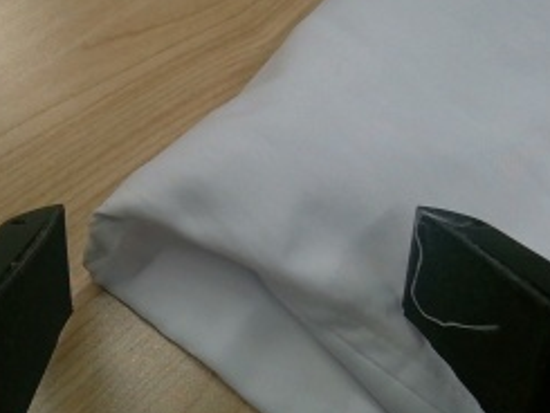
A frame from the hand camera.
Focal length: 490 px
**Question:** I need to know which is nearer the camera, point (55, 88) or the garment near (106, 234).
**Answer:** garment near (106, 234)

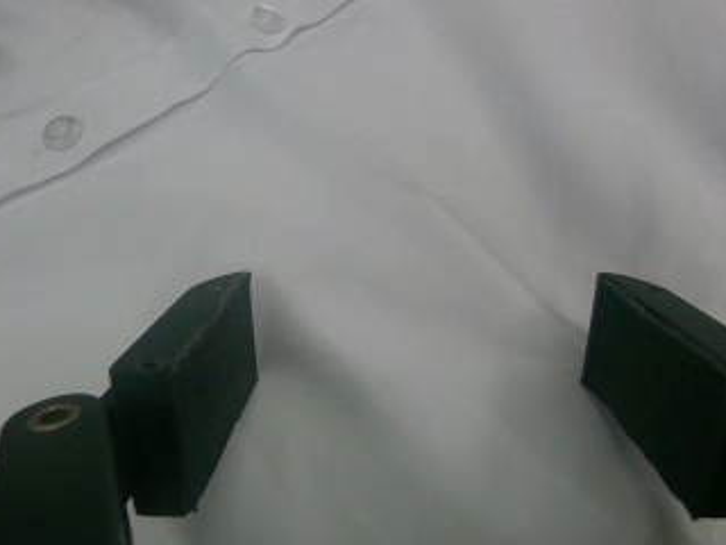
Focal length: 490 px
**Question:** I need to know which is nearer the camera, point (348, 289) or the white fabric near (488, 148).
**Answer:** point (348, 289)

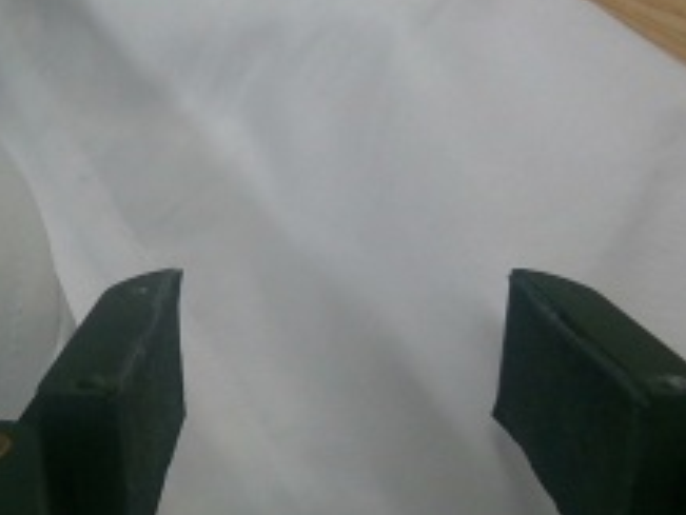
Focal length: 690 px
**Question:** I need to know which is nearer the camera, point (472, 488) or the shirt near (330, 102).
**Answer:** point (472, 488)

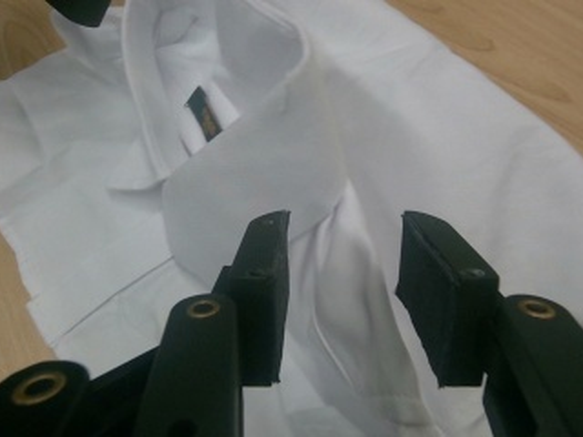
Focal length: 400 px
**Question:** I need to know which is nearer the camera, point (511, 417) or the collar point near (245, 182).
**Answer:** point (511, 417)

